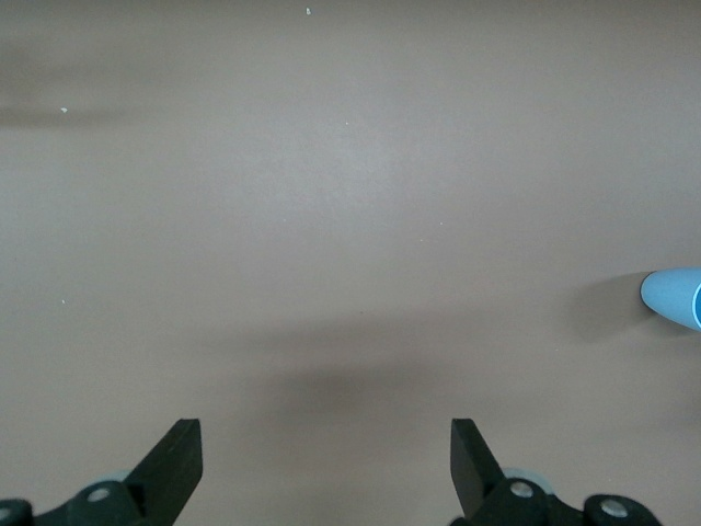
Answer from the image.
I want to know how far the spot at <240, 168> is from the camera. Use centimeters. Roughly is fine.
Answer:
55
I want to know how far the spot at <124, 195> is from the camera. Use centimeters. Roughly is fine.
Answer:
55
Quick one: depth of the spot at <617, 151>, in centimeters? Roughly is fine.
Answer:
56
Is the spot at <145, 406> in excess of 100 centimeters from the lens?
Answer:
no
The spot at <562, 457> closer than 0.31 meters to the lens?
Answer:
no
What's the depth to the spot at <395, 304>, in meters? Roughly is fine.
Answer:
0.57
